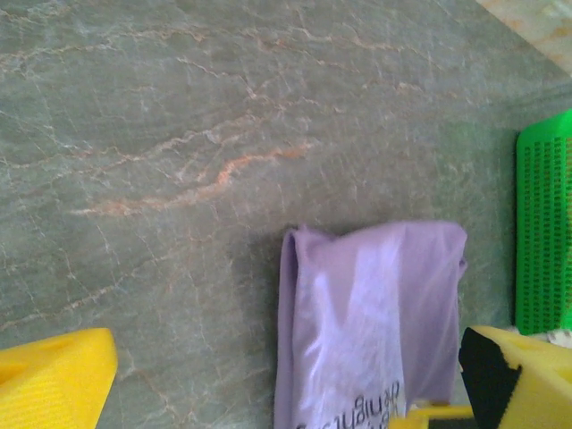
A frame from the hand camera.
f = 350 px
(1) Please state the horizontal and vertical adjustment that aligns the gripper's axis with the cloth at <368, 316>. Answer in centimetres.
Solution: 6.5 centimetres to the right; 11.9 centimetres down
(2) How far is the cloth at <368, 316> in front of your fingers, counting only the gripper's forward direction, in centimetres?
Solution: 14.4 centimetres
